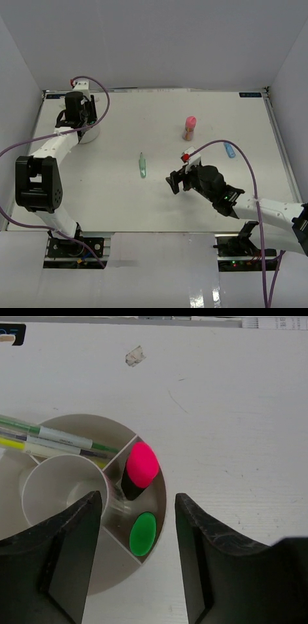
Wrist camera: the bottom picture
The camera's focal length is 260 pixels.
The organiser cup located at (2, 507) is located 5.4in from the end effector's fingertips.
